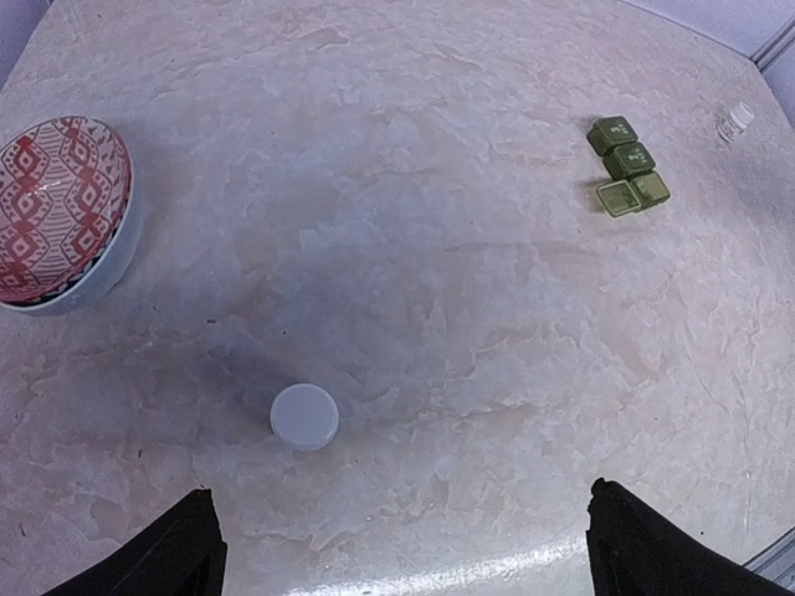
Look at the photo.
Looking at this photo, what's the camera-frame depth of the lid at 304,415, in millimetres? That's 189 mm.
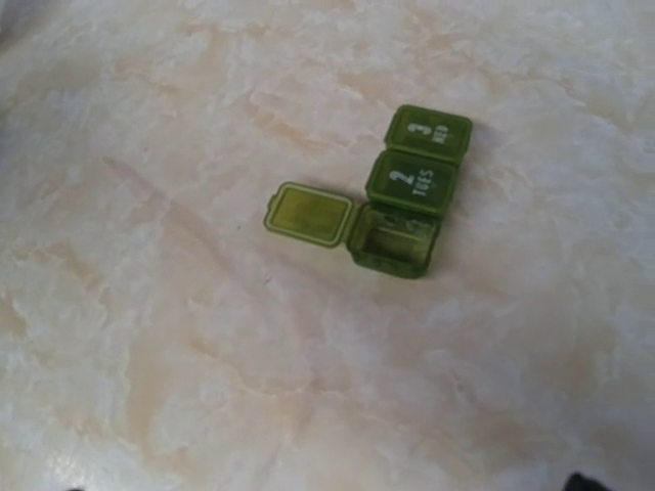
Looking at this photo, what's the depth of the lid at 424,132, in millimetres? That's 258 mm.
